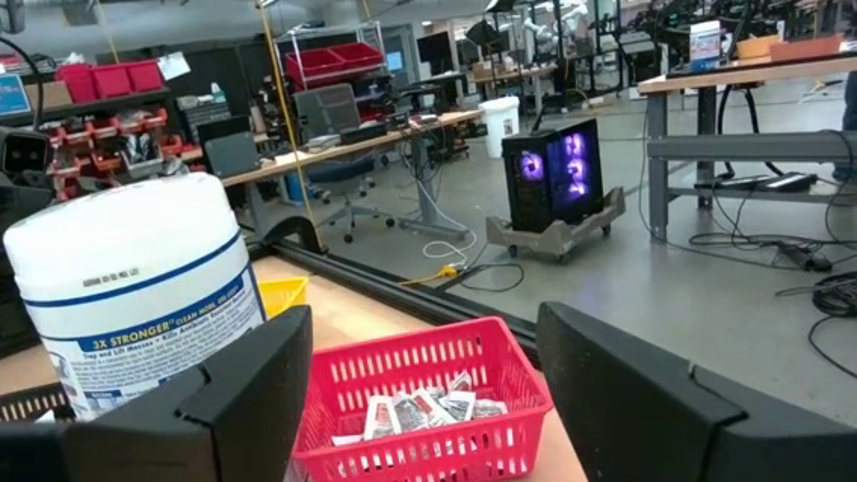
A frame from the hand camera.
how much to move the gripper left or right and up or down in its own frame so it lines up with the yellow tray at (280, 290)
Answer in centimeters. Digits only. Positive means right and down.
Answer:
-11.3, 18.6
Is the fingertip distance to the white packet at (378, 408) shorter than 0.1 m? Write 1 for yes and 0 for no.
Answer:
0
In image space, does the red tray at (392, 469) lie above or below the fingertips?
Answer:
below
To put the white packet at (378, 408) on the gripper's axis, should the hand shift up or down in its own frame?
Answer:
down
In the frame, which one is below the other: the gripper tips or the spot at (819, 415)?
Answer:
the spot at (819, 415)
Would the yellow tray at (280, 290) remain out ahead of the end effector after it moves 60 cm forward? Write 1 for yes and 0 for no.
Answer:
0
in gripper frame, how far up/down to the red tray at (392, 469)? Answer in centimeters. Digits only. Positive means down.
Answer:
17.1
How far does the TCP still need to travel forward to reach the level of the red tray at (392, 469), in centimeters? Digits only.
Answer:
12.3
